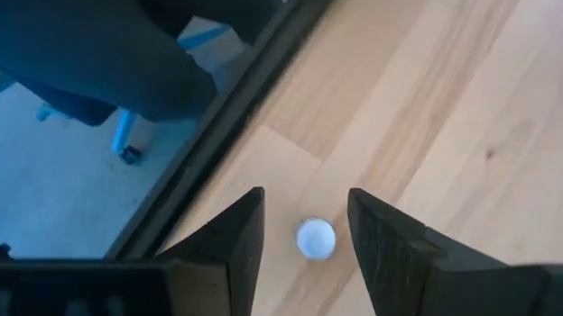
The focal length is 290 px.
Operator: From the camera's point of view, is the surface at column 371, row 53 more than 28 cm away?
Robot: No.
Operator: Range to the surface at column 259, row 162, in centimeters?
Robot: Looks like 16.1 cm.
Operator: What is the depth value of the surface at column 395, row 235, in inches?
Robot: Depth: 2.9 in.
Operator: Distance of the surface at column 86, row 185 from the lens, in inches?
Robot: I'd say 30.1 in.
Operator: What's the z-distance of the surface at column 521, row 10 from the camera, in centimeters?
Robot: The depth is 16.7 cm.
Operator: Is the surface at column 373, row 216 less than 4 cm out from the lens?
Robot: No.
